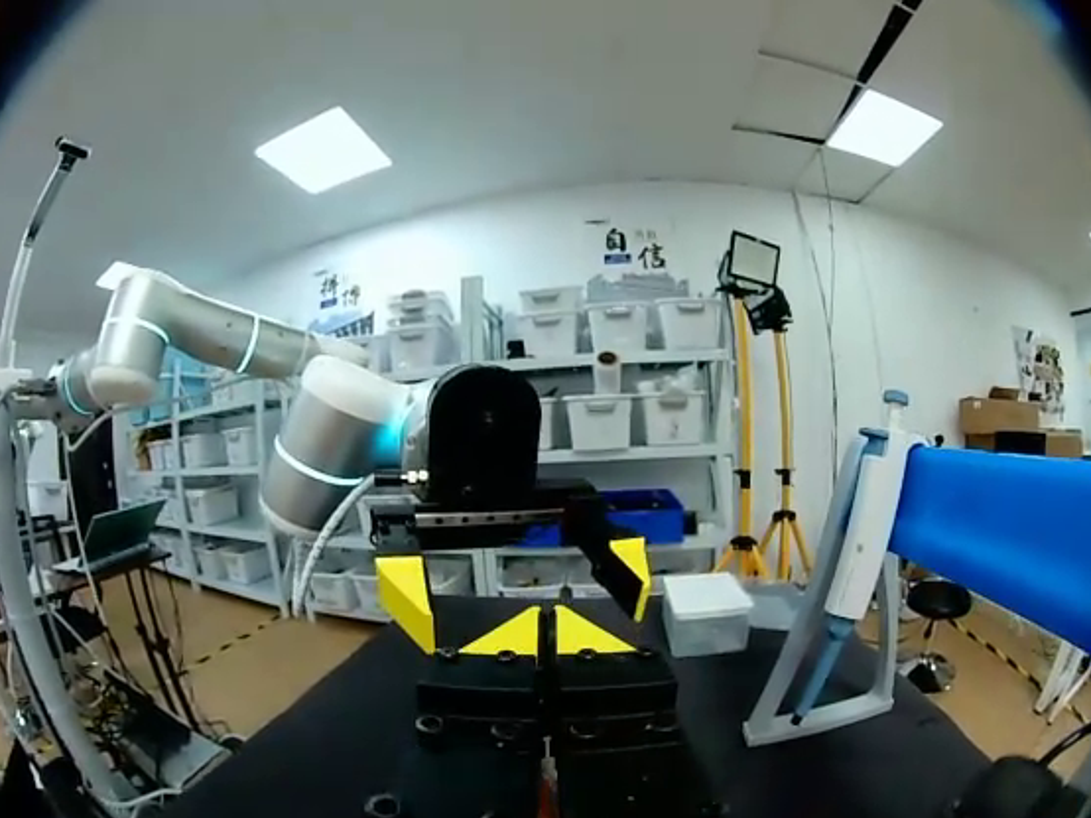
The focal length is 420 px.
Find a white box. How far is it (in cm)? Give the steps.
Pixel: (595, 414)
Edges: (570, 422), (629, 422)
Size in pixels = 629 - 570 = 59 px
Physical size ≈ 24.7 cm
Distance from the camera = focal length × physical size / size in pixels = 420 × 24.7 / 59 = 175.8 cm
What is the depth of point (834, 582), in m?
0.207
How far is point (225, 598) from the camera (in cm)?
226.0
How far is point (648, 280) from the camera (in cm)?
220.7
